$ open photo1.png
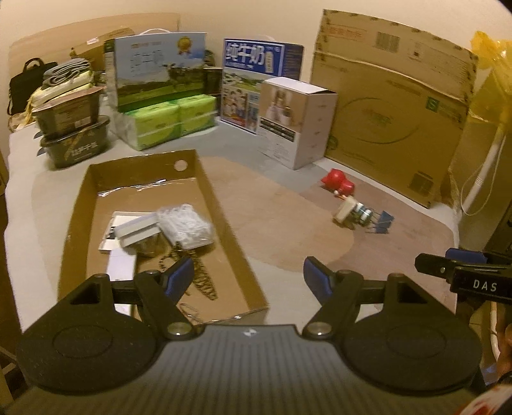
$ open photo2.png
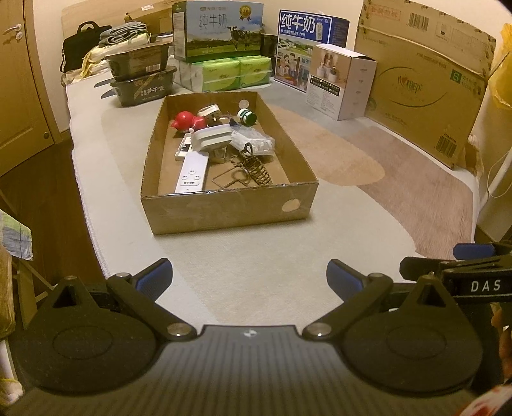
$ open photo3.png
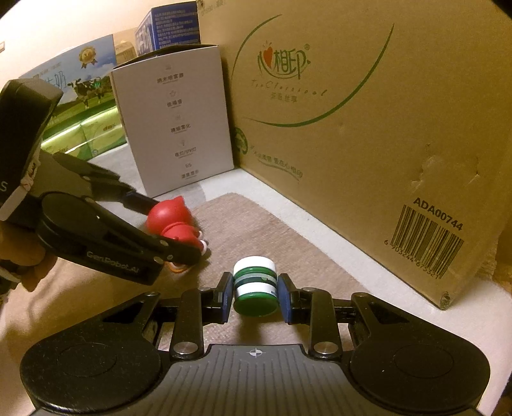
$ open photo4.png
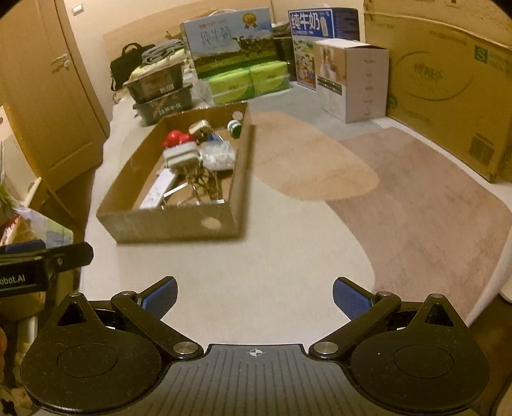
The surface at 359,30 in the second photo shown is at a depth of 50.5 centimetres.
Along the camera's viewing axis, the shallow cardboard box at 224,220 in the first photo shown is 31.2 centimetres out.
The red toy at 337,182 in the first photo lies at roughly 47.1 centimetres from the camera.
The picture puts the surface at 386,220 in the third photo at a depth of 17.0 centimetres.
